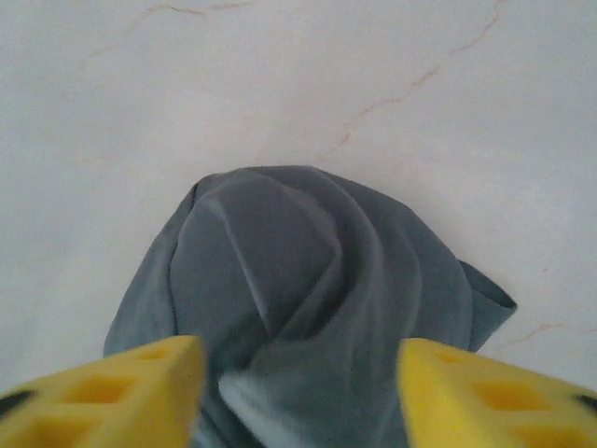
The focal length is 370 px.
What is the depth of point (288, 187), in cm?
15.3
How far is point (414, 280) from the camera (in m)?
0.163
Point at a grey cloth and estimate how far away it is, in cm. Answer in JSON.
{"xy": [301, 273], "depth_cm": 13.2}
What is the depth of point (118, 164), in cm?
25.2
